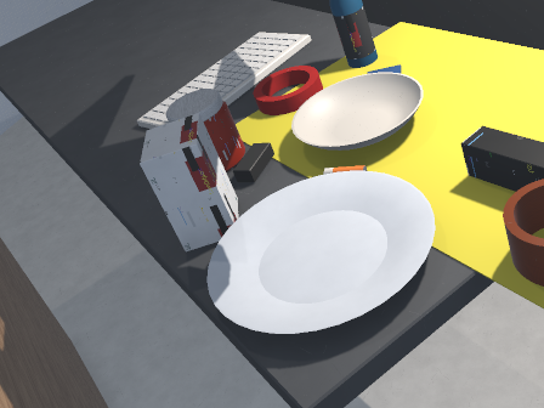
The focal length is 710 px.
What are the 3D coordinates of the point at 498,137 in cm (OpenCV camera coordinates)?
(23.4, -6.8, 72.1)

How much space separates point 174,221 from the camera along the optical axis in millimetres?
805

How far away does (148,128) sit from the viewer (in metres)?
1.134

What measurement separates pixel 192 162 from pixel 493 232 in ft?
1.045

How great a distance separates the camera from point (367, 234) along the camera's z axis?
2.410 ft

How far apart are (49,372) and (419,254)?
2.232ft

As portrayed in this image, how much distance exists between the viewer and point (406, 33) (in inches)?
43.26

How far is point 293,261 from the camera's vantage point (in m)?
0.741

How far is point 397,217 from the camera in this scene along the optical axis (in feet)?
2.396

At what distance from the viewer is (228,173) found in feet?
3.088

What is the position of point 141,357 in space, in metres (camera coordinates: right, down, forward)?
(-0.383, 0.449, 2.137)

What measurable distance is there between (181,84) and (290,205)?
517mm

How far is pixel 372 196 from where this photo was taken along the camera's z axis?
0.772 meters

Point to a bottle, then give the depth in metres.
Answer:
[351,20], 1.011 metres

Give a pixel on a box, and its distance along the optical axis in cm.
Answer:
(542, 162), 66.7 cm

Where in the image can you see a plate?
(321, 251)
